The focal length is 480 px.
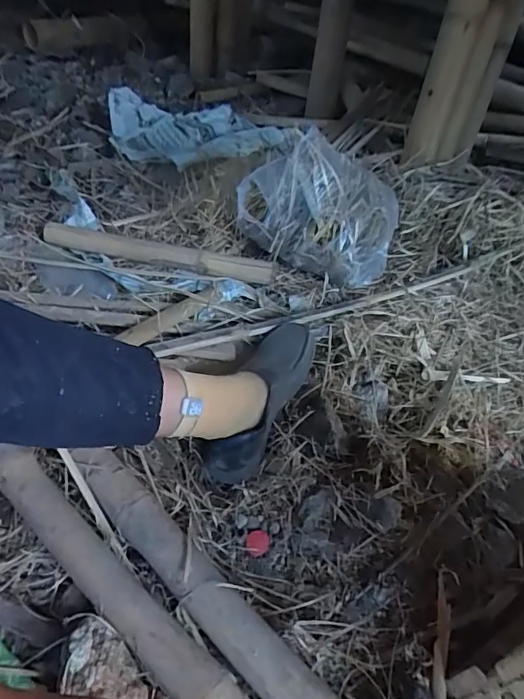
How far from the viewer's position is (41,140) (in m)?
1.261

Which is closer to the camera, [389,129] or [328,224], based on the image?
[328,224]

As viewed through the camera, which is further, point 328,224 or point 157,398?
point 328,224

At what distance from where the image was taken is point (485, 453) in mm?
743

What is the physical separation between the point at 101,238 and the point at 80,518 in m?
0.569

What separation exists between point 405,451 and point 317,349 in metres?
0.223

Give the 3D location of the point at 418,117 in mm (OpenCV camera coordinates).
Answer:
(380, -561, 1170)

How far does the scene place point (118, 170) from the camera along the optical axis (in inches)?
47.37

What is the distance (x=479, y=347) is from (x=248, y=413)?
47.9 cm

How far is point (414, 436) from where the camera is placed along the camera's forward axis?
74.2 centimetres

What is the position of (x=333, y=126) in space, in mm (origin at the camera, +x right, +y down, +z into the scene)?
(216, -673, 1461)

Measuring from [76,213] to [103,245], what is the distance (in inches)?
5.20

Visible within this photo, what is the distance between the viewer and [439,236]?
1.014 m

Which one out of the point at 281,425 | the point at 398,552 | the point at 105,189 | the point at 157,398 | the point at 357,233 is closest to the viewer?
the point at 157,398

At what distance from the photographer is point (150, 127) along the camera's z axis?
1287mm

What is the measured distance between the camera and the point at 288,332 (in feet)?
2.546

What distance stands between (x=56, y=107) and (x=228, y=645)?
140.0cm

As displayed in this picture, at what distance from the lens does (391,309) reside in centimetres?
84.5

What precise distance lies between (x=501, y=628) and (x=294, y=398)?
15.30 inches

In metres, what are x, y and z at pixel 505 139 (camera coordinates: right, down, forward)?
(0.694, -0.600, 1.380)

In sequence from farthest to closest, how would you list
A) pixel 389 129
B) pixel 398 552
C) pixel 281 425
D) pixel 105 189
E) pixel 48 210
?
pixel 389 129
pixel 105 189
pixel 48 210
pixel 281 425
pixel 398 552

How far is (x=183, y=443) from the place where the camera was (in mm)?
676
